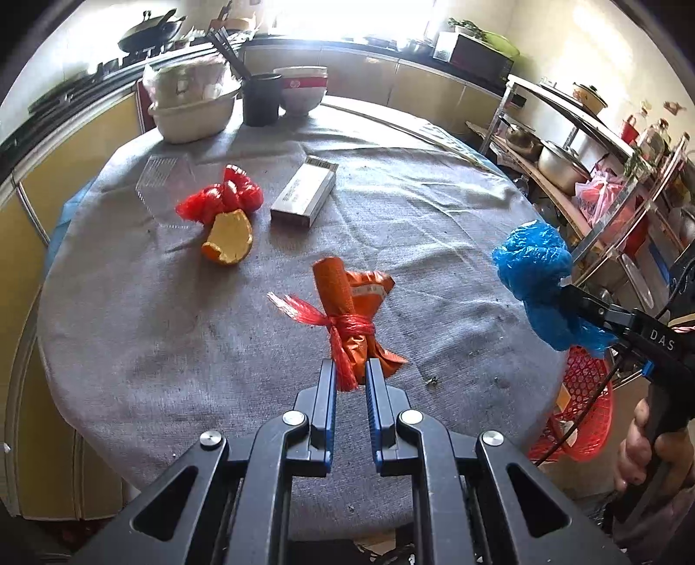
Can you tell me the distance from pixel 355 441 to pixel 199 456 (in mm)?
133

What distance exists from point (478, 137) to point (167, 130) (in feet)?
4.87

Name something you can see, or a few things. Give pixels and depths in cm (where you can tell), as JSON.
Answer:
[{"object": "clear plastic lid", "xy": [156, 178]}, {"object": "flat carton", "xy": [304, 195], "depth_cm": 27.9}, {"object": "grey round table", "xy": [130, 330], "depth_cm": 17.5}, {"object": "black cup", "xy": [260, 100], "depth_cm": 38.2}, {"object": "orange peel", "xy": [228, 239], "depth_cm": 22.9}, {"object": "red plastic bag", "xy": [221, 197], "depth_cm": 22.9}]

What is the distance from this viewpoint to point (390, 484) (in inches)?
6.01

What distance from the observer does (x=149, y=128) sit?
1.586 feet

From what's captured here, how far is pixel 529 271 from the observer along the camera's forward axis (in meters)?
0.16

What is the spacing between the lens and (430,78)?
1.09 metres

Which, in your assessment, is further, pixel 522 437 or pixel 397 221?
pixel 397 221

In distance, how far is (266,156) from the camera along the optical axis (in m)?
0.35

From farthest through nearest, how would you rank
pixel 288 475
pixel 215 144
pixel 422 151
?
1. pixel 422 151
2. pixel 215 144
3. pixel 288 475

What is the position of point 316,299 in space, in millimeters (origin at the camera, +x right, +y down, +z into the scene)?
(-26, 1, 228)

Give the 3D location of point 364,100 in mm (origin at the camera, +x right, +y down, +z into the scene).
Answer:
(98, -1141, 1229)

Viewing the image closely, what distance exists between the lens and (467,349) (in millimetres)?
224

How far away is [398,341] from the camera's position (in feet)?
0.71

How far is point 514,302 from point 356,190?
24.2cm

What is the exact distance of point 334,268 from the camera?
0.435ft

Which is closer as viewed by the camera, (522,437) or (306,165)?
(522,437)

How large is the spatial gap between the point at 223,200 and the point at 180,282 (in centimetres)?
8.9
